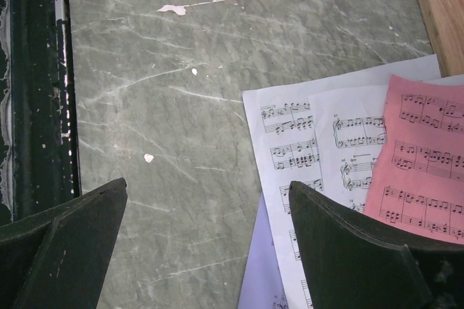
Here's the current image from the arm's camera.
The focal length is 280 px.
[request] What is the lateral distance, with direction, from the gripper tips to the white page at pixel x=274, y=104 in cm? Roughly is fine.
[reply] right: 7
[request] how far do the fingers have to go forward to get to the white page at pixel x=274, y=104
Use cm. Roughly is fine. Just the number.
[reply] 15
